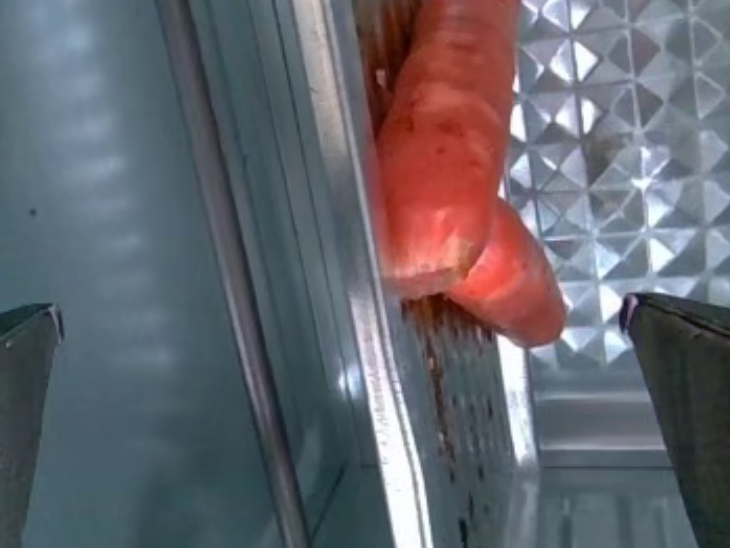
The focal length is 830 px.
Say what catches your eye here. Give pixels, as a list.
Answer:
- sausage tray [396,362]

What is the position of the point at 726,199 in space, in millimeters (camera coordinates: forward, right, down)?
(286, 117, -24)

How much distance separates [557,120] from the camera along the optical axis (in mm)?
293

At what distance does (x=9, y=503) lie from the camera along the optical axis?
7.9 cm

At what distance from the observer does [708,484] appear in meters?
0.091

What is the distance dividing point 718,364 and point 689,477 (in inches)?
0.61

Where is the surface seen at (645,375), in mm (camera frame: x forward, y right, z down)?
(106, 34, 12)

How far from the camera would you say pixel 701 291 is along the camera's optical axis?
29.6cm

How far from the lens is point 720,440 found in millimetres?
87

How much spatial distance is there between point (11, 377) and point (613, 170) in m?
0.249

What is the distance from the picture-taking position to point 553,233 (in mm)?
304

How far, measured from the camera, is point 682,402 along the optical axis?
95 mm

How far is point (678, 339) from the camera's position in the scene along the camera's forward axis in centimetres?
9.6
